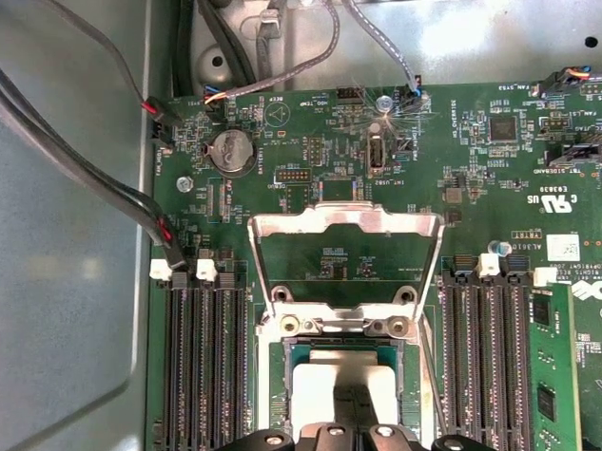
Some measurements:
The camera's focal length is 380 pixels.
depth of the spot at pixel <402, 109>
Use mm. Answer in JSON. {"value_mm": 171}
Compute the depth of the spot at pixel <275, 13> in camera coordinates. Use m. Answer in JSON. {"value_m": 0.196}
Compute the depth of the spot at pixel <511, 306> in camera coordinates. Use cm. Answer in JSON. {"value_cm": 15.6}
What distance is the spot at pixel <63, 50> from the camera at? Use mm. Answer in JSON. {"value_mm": 127}
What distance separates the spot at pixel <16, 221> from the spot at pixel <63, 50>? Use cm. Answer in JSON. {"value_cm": 6.1}
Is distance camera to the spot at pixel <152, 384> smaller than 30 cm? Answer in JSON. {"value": true}
